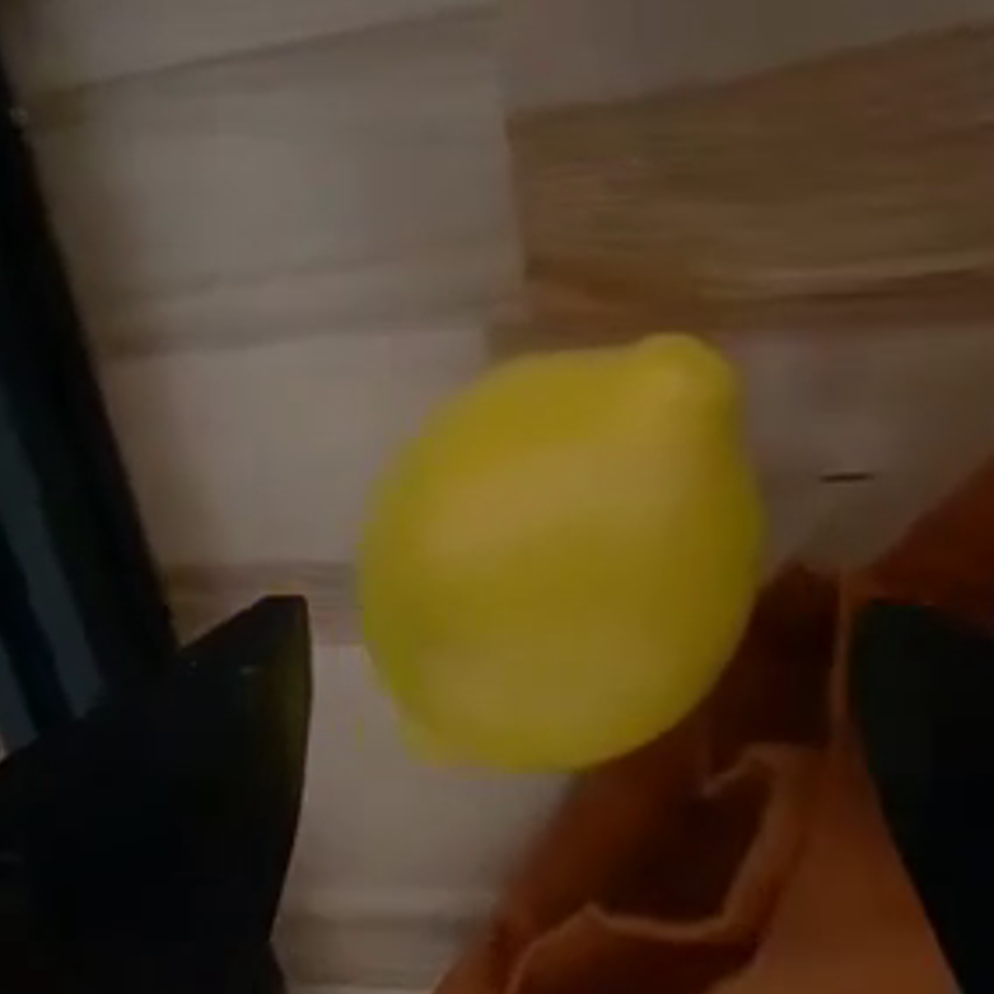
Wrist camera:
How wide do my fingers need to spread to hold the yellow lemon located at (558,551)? Just about 4.4 centimetres.
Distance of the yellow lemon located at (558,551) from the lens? It's about 11.4 centimetres away.
